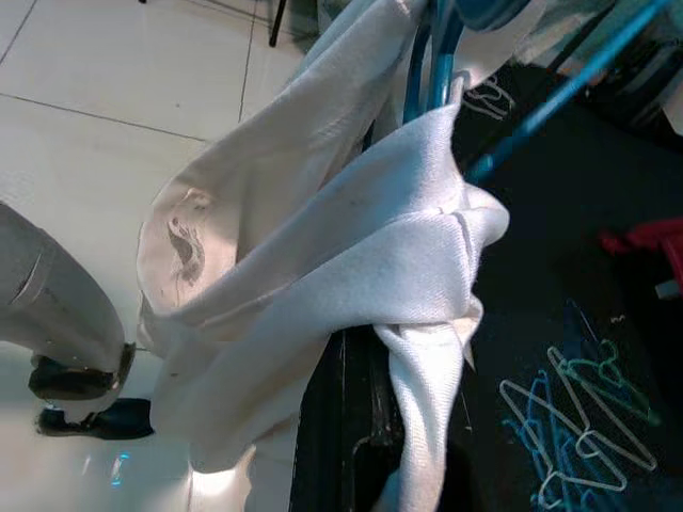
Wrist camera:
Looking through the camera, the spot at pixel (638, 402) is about 45.7 inches away.
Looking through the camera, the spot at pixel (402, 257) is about 2.9 inches away.
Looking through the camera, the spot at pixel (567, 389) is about 43.6 inches away.
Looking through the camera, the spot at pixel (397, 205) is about 3.2 inches away.
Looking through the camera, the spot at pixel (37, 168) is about 37.4 inches away.
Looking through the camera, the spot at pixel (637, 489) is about 40.9 inches away.
